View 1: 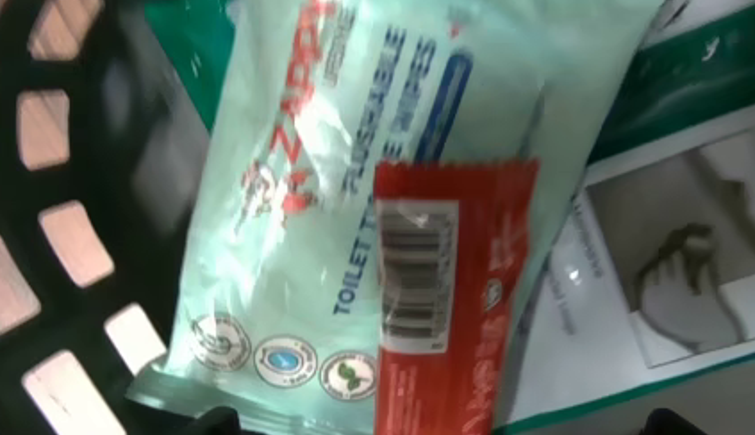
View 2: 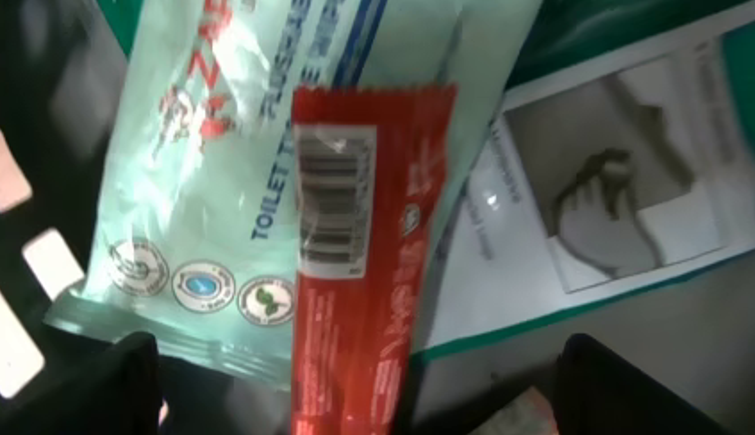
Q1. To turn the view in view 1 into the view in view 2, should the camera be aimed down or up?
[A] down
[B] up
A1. A

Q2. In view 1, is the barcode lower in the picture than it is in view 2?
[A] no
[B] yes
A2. B

